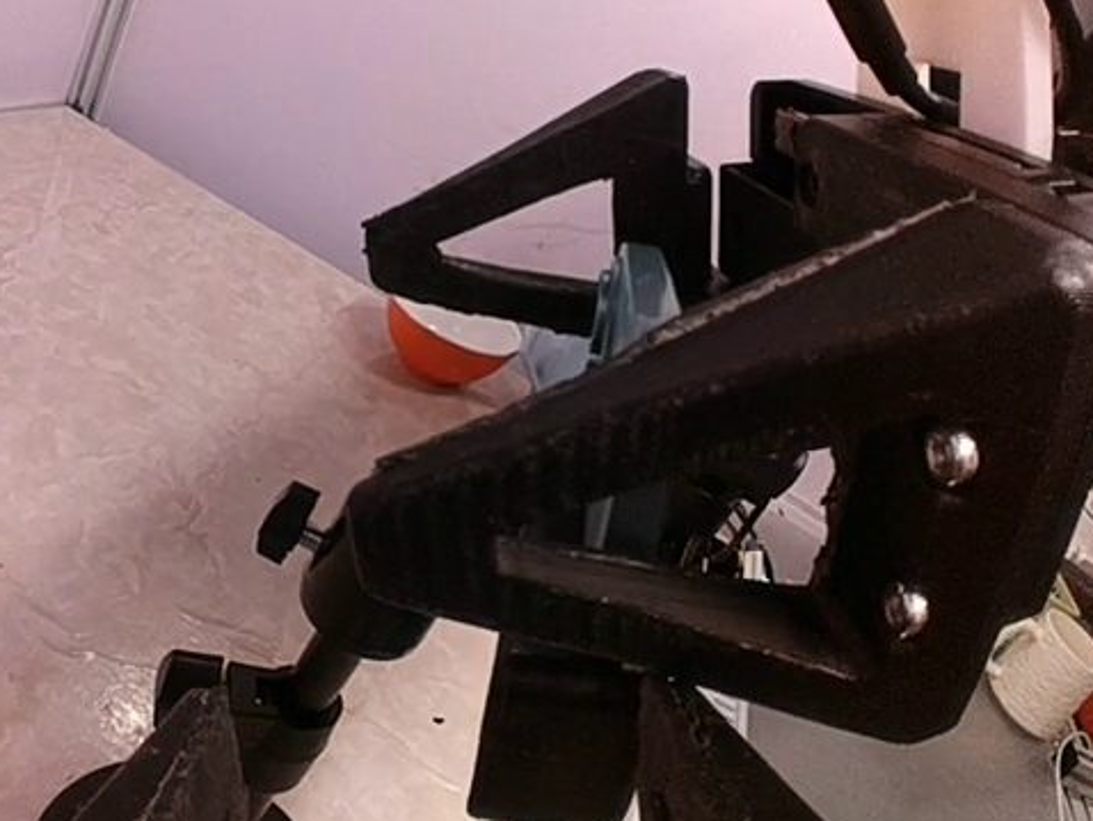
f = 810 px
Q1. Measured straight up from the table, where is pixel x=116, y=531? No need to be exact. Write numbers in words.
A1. Zero inches

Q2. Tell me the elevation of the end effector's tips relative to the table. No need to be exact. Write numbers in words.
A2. Nine inches

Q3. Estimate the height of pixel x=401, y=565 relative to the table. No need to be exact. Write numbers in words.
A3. Ten inches

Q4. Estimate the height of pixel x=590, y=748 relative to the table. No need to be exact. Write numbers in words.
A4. Nine inches

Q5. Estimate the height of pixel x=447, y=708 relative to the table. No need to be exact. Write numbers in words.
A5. Zero inches

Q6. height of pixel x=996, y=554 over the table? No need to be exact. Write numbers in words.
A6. Eleven inches

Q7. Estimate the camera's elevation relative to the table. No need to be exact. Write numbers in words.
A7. Twelve inches

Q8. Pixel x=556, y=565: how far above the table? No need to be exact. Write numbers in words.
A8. Ten inches

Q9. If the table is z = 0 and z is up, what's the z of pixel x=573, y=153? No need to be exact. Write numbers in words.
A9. Eleven inches

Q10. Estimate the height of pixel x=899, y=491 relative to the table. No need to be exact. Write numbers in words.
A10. Eleven inches

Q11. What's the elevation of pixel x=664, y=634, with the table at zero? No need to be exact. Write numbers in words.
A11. Ten inches

